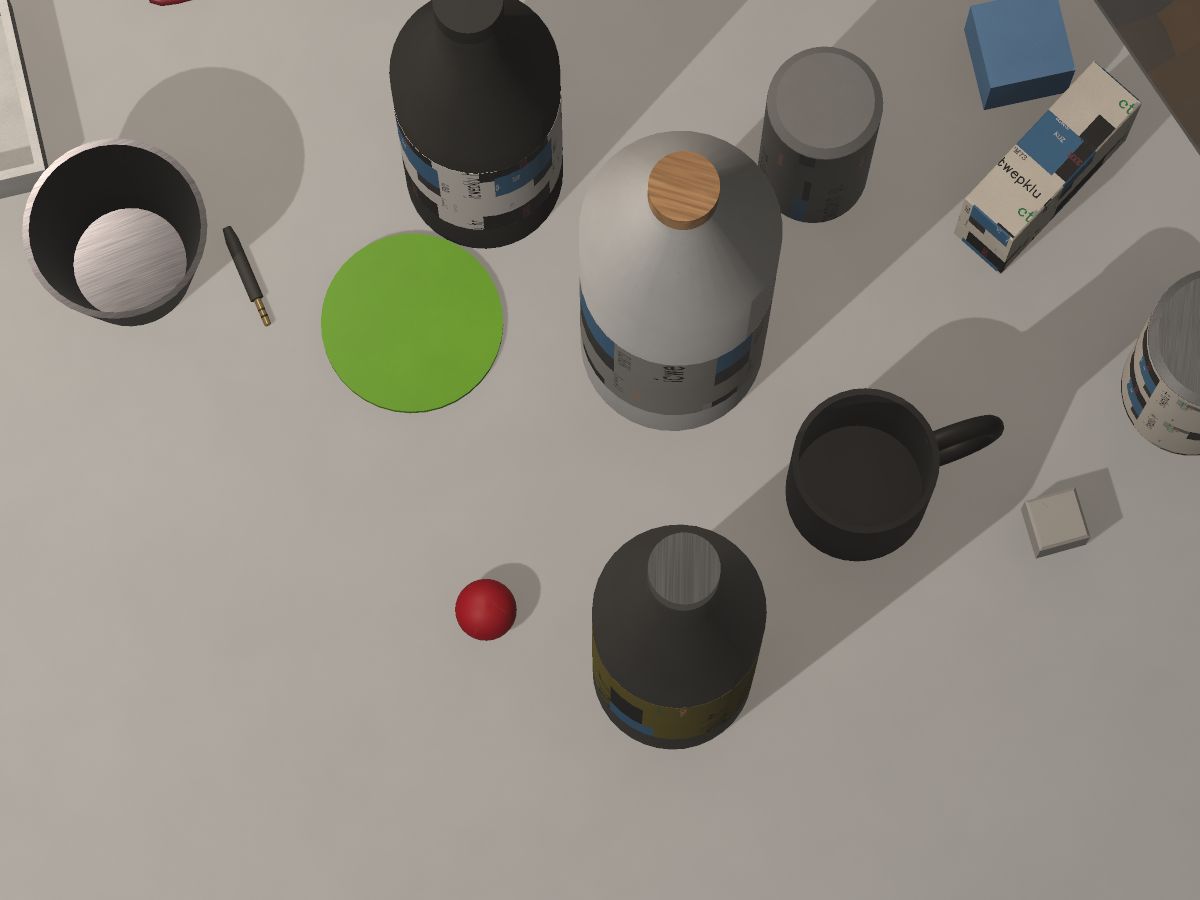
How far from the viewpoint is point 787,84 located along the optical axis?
2.15 m

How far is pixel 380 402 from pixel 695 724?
0.775 ft

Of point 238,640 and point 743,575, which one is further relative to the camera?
point 238,640

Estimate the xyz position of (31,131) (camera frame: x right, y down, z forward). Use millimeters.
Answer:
(-271, -152, 2253)

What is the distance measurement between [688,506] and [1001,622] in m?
0.16

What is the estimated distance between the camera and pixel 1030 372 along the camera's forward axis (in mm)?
2266

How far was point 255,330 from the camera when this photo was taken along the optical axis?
2.27 m

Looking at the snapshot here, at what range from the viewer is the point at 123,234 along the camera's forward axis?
7.461 feet

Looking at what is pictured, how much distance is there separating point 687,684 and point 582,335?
232 millimetres

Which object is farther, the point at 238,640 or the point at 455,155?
the point at 238,640

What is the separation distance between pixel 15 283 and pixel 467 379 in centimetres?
22.3

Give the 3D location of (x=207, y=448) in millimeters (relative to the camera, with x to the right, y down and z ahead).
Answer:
(-187, -1, 2259)

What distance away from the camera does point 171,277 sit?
2.27 meters

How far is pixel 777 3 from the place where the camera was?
230.0 cm

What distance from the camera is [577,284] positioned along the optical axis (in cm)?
227.4

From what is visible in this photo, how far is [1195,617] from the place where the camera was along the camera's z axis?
224.4cm

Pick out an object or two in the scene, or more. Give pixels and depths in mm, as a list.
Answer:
- coaster (412, 323): 2266 mm
- mug (871, 470): 2253 mm
